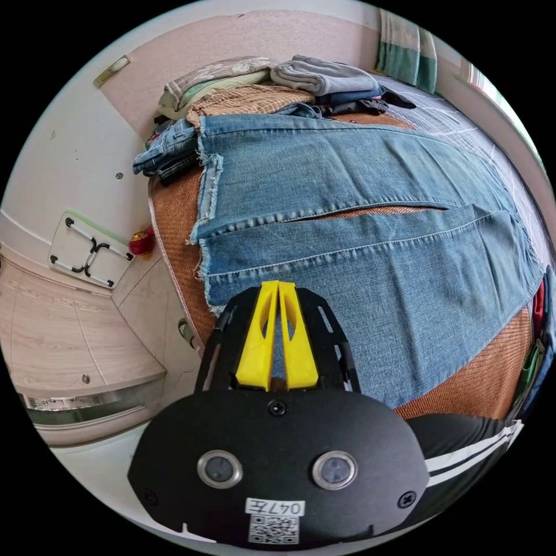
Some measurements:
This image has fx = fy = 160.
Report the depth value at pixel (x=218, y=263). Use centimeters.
25.5

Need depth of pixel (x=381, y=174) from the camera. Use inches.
10.2

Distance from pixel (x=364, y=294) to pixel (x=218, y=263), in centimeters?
23.0

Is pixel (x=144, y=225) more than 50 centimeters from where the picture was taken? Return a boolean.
true

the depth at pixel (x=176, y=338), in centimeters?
98.6

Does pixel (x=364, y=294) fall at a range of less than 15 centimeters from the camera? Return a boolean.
false

